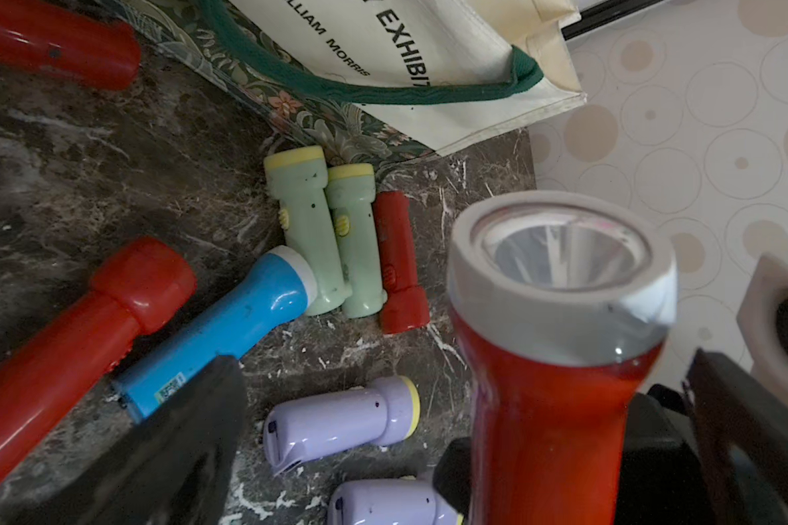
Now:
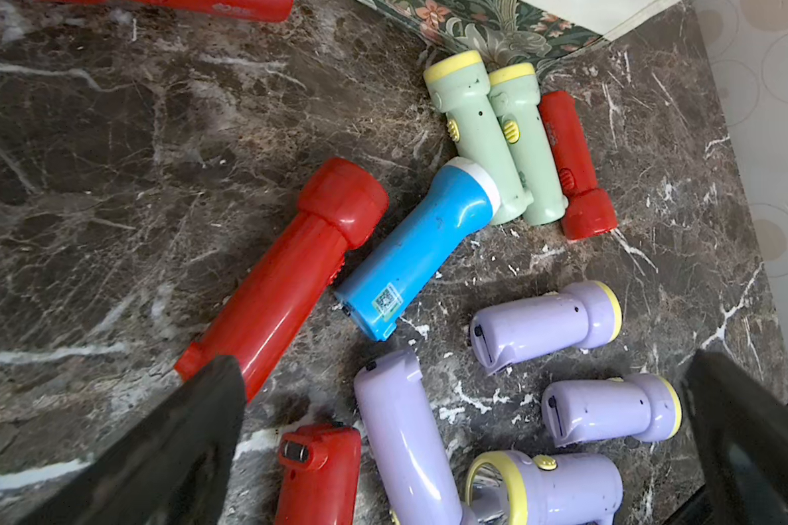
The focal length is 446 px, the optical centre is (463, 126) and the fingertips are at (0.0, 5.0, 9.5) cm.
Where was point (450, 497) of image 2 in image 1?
out of view
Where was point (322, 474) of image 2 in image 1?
out of view
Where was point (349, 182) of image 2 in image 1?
[154, 264]
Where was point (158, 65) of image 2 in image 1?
out of view
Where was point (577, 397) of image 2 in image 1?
[363, 498]
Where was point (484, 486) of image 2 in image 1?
out of view
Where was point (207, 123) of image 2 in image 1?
out of view
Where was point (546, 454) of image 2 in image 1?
out of view
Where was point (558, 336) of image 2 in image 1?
[354, 432]
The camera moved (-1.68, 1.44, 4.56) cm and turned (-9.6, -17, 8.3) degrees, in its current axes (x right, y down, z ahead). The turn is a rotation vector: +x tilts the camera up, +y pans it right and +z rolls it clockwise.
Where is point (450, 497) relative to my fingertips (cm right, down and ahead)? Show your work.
Match in image 1: out of view, so can't triangulate
Estimated depth: about 24.2 cm
Right of the camera: about -0.7 cm
Down from the camera: about 18.9 cm
From the fingertips = (right, down, depth) - fingertips = (-0.7, 18.9, 24.2) - (0.0, 5.0, 9.5) = (-0.7, 13.9, 14.7) cm
Between the fingers? no
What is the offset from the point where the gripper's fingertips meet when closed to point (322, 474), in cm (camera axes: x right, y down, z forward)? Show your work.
Match in image 1: out of view, so can't triangulate
Estimated depth: about 21.2 cm
Right of the camera: about -6.7 cm
Down from the camera: about 15.5 cm
From the fingertips = (right, down, depth) - fingertips = (-6.7, 15.5, 21.2) - (0.0, 5.0, 9.5) = (-6.7, 10.5, 11.7) cm
Between the fingers? no
